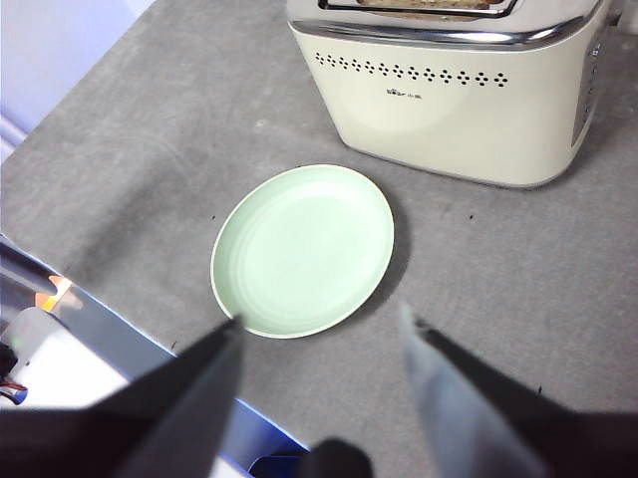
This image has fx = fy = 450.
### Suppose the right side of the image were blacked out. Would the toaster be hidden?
yes

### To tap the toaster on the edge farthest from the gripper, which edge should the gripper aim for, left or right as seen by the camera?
right

